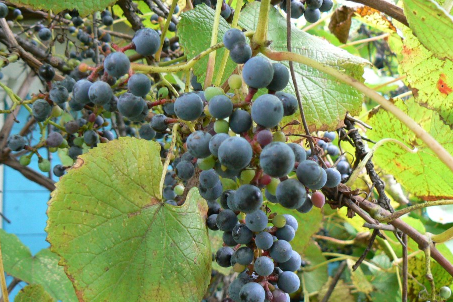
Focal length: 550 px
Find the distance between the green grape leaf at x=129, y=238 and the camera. The depth is 10 in.
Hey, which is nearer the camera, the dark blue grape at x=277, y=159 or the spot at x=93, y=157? The dark blue grape at x=277, y=159, I think.
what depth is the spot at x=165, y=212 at Its depth is about 10 in.
